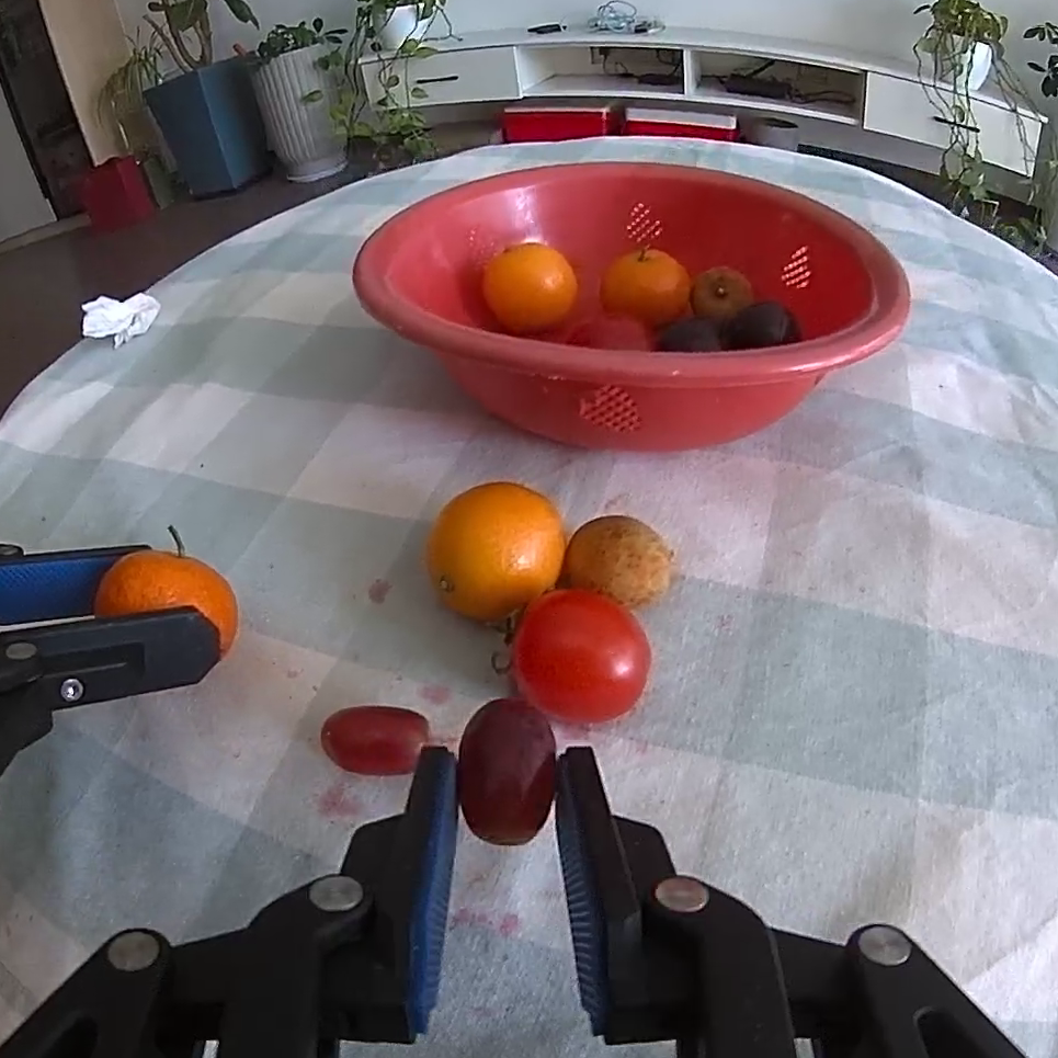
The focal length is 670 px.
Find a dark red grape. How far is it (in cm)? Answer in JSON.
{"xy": [505, 786], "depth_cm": 11.7}
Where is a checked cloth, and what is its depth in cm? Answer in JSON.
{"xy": [939, 605], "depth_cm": 17.0}
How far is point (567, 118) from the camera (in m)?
1.71
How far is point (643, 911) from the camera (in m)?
0.08
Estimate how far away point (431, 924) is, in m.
0.08
